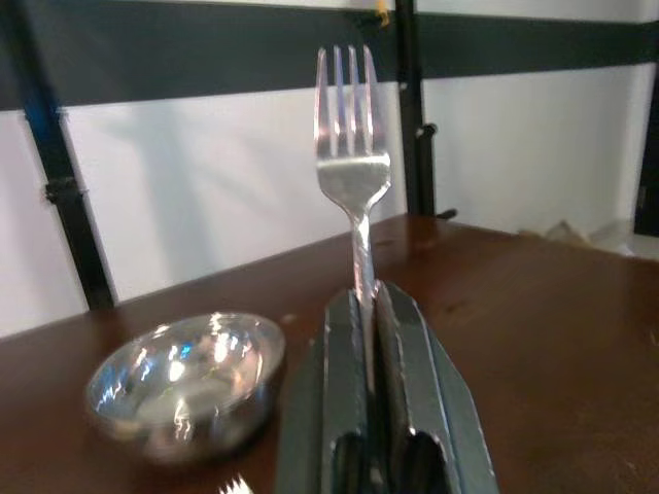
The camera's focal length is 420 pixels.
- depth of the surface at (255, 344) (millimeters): 370
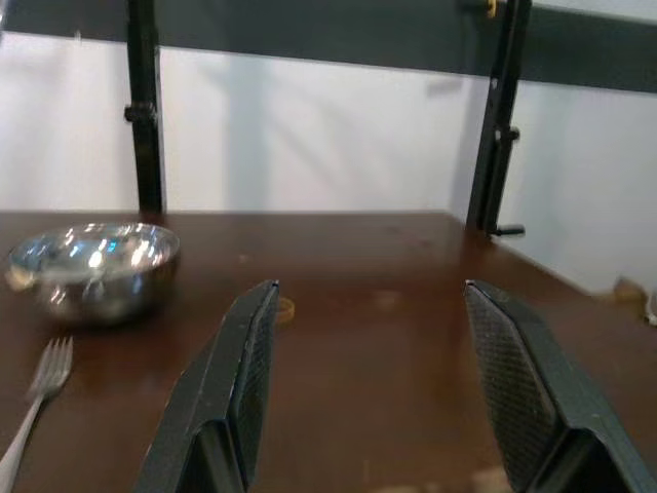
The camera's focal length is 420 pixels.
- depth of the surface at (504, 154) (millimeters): 1013
